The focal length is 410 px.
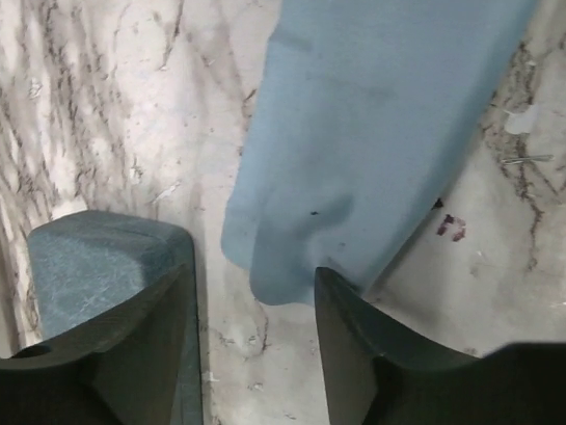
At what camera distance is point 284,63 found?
0.138 metres

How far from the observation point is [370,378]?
0.064 meters

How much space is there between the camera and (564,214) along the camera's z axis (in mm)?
116

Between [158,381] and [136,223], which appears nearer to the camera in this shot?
[158,381]

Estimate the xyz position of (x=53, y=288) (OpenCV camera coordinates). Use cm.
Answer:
(-9.8, 3.2, 16.8)

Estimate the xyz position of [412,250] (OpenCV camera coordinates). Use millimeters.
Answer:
(43, 13, 137)

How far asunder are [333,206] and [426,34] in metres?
0.058

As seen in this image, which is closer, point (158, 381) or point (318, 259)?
point (158, 381)

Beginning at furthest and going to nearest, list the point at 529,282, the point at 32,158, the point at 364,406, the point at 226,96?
the point at 32,158
the point at 226,96
the point at 529,282
the point at 364,406

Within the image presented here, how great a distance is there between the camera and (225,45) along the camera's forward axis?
5.70 inches

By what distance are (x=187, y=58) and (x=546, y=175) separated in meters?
0.125

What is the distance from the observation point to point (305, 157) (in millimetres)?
141

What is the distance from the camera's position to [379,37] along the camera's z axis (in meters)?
0.124

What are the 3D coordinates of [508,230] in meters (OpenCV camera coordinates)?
(0.068, 0.005, 0.123)

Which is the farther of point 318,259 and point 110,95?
point 110,95

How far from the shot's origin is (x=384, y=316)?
0.096 m

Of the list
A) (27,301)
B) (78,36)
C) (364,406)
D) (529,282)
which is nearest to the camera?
(364,406)

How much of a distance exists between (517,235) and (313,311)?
0.076m

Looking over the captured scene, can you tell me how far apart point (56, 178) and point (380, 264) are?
16.4 cm

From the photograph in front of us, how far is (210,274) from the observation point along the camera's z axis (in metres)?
0.176

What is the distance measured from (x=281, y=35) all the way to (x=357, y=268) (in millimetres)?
81

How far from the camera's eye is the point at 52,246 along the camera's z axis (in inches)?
6.35

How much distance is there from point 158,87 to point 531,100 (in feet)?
0.421
